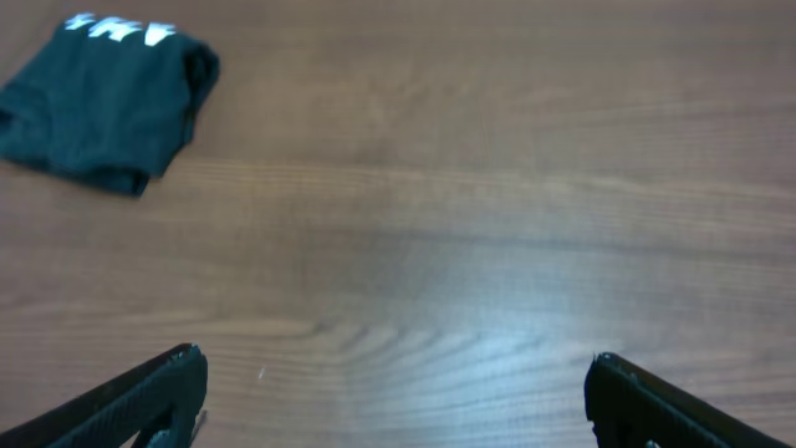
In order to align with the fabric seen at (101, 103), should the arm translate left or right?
Left for the fabric seen at (101, 103).

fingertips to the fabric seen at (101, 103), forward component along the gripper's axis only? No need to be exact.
About 34 centimetres.

